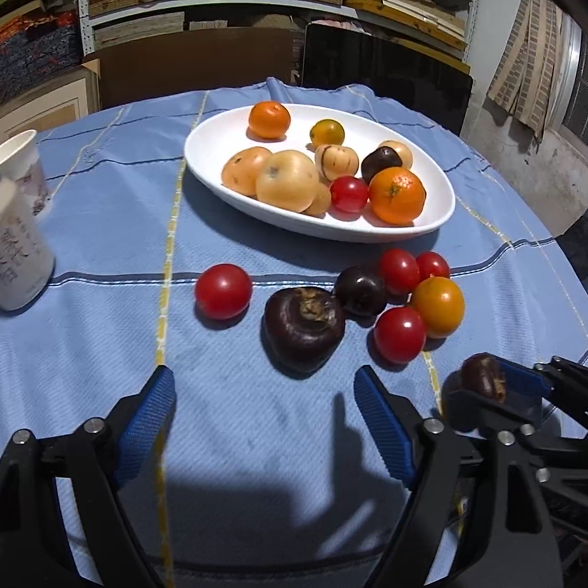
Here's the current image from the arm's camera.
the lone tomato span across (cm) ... 3.0
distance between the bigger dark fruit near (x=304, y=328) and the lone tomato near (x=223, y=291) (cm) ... 4.4
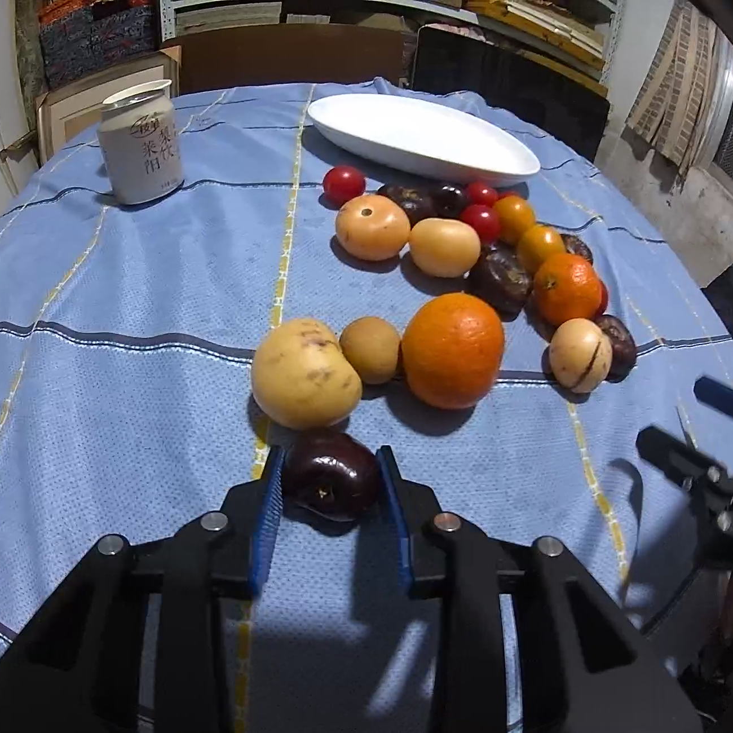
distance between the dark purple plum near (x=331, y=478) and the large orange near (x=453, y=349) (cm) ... 6.1
